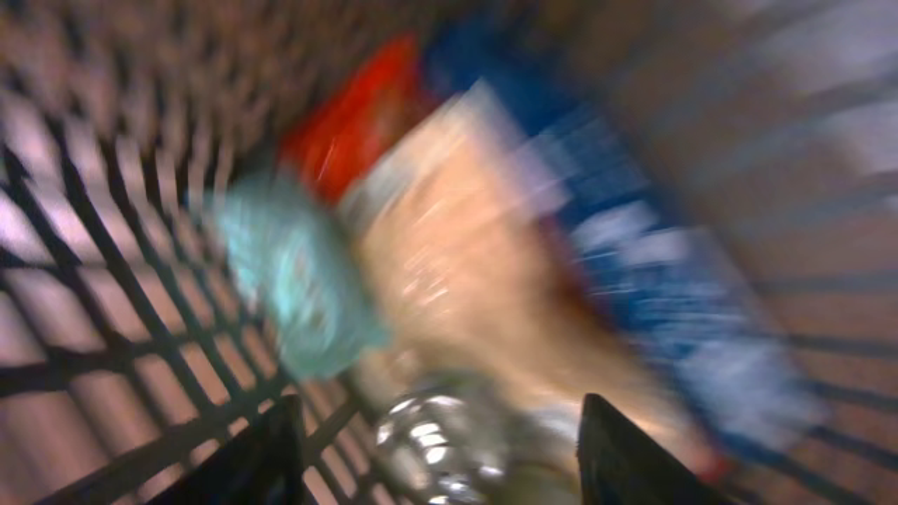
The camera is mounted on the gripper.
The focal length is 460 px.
**to get to the basket @ (150, 86), which way does the gripper go and how far on each axis
Use cm. Roughly is fine. Return JSON. Positive means left and up and forward.**
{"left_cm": 13, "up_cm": 6, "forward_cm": 14}

